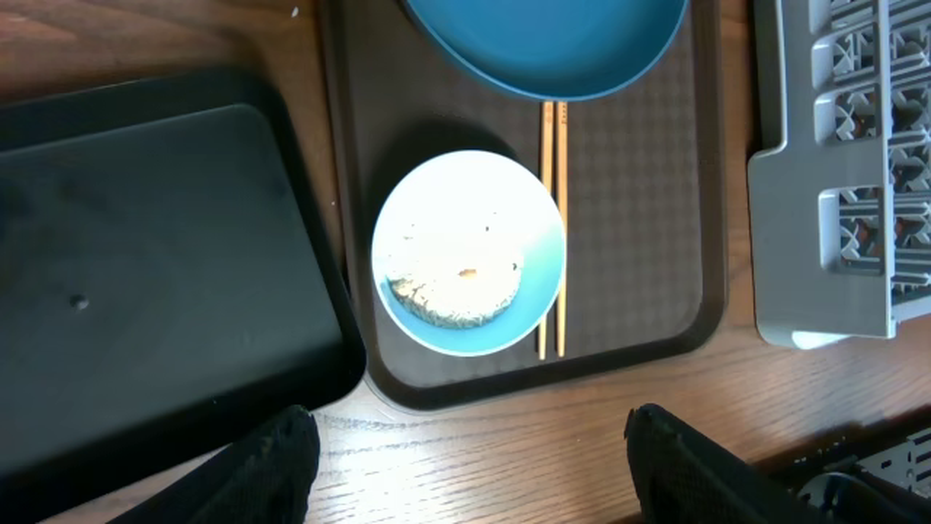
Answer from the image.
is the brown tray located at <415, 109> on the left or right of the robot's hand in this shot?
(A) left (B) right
(A) left

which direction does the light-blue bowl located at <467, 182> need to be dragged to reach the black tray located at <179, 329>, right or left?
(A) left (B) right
(A) left

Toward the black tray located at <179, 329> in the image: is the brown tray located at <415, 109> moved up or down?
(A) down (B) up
(A) down

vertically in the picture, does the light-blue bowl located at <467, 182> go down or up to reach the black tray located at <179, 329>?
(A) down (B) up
(A) down

